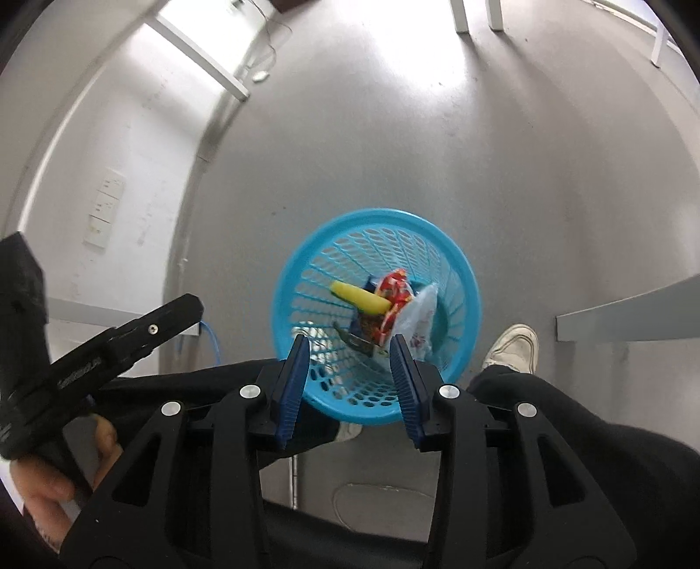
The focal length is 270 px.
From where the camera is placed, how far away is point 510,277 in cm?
44.2

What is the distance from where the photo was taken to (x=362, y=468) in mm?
461

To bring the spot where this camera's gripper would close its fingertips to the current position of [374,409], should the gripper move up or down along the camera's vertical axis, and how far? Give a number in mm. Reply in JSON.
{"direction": "down", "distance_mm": 116}

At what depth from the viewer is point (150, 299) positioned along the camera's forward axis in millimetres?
717

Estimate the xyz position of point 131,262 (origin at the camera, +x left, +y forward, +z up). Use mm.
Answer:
(698, 652, 53)

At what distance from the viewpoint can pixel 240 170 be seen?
0.823m

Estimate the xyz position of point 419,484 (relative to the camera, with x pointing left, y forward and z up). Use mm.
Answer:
(-138, 412, -410)

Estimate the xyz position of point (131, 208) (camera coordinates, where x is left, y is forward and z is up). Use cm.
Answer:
(71.3, 64.1, 22.8)

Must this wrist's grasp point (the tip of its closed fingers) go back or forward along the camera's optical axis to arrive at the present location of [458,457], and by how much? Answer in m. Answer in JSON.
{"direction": "back", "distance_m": 0.078}

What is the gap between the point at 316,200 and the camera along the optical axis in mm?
660

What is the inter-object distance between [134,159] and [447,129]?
0.972 metres

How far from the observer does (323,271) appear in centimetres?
40.2

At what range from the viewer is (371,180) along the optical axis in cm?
61.0

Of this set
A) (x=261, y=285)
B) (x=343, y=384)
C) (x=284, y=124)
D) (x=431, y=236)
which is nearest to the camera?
(x=431, y=236)

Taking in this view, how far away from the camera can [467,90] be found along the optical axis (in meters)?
0.561

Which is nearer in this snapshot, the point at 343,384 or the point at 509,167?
the point at 343,384

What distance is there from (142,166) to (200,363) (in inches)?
27.41

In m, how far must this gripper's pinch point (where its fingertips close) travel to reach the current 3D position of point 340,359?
0.307

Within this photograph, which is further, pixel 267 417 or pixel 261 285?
pixel 261 285

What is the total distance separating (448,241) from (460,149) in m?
0.397

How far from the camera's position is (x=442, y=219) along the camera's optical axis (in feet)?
1.711

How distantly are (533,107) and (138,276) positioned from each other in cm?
126.1

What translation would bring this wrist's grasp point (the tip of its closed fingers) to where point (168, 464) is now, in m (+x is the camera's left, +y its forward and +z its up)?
(0.046, -0.086, -0.009)

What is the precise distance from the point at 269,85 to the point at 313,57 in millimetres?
232

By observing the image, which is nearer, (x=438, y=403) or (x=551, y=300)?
(x=438, y=403)

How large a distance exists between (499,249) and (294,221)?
19.11 inches

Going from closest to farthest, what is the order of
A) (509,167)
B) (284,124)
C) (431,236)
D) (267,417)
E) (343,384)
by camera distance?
1. (267,417)
2. (431,236)
3. (343,384)
4. (509,167)
5. (284,124)
